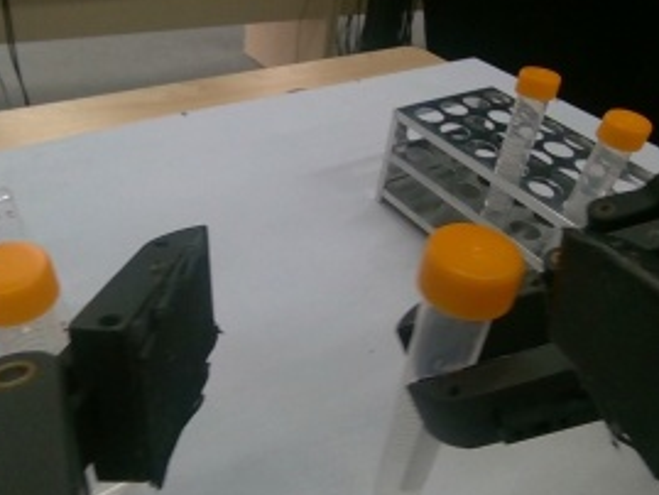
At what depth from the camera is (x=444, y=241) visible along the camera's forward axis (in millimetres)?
114

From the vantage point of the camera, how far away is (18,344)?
0.446ft

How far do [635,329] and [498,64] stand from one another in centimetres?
144.2

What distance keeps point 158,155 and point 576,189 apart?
29.1cm

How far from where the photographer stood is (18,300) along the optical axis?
0.13 metres

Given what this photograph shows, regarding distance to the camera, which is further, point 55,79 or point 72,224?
point 55,79

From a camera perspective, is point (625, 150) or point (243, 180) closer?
point (625, 150)

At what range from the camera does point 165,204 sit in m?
0.36

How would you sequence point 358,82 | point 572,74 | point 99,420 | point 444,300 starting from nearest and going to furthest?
point 99,420
point 444,300
point 358,82
point 572,74

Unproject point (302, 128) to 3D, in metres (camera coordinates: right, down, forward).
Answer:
(-0.023, -0.103, 0.465)

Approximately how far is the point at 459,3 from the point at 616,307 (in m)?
1.53

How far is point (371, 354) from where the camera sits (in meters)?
0.28

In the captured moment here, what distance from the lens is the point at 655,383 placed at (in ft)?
0.25

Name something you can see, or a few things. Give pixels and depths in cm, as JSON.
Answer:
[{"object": "capped tube", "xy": [451, 329], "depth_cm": 12.0}]

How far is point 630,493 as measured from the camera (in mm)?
240

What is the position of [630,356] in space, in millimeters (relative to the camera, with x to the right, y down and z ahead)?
(46, 17, 81)

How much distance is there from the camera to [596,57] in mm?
1140

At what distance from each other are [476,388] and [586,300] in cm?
4.1
